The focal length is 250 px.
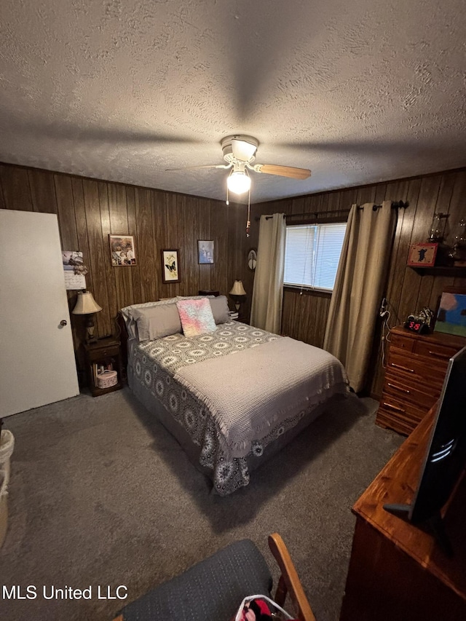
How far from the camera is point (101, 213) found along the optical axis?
284cm

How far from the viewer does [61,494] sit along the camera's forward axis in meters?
1.71

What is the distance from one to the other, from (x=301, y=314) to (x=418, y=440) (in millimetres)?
2456

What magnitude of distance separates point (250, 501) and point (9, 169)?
11.3 ft

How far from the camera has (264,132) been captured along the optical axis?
64.2 inches

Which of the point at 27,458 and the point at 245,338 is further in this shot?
the point at 245,338

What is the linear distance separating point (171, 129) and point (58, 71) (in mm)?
654

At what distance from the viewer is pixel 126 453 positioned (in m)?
2.08

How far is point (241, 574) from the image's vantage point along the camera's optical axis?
3.07ft

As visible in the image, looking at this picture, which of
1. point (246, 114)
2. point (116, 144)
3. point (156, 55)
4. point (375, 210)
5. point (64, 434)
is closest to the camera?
point (156, 55)

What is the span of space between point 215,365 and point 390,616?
1.57 metres

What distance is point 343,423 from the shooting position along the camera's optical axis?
98.8 inches

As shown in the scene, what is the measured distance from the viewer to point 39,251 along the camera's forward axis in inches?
97.1

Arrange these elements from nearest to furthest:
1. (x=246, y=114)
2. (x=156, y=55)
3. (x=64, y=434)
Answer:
1. (x=156, y=55)
2. (x=246, y=114)
3. (x=64, y=434)

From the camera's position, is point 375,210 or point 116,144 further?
point 375,210

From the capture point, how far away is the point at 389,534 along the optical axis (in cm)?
81

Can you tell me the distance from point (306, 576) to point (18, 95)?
2.91 m

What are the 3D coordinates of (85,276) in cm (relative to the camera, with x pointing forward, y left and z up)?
(285, 169, 39)

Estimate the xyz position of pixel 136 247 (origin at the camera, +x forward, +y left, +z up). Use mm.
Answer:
(3150, 1222, 793)

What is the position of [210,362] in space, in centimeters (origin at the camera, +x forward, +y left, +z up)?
(221, 20, -46)

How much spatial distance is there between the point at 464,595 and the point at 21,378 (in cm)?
334

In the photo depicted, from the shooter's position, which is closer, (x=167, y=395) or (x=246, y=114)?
(x=246, y=114)

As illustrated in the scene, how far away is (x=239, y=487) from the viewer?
5.73ft
